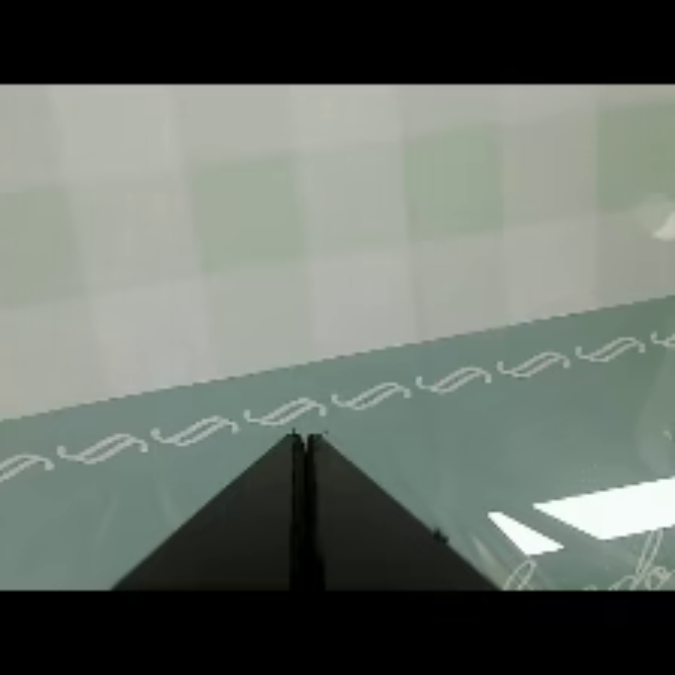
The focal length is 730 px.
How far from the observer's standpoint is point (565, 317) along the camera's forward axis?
0.969ft

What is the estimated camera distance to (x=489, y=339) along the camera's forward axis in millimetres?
291

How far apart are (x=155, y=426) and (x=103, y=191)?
0.288 ft

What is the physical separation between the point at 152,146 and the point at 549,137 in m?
0.144

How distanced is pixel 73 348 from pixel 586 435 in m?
0.215

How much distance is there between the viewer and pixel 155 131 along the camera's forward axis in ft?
0.785

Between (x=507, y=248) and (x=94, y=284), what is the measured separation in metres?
0.154

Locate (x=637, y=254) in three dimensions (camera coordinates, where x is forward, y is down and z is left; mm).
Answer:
(292, -38, -130)

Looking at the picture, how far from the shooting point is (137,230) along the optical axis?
24.8 centimetres

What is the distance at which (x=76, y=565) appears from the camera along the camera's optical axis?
27.9 cm

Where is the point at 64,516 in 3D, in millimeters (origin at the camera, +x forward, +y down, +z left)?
(273, 63, 94)

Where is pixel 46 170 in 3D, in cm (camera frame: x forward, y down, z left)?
(23.6, -5.8, 8.7)

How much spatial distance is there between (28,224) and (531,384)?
20.3 cm

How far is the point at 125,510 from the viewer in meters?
0.278

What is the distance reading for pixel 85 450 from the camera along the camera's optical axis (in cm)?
26.8

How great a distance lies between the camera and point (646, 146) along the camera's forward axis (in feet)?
0.910

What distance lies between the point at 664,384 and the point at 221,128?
21.6cm

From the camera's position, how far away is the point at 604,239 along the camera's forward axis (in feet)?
0.941
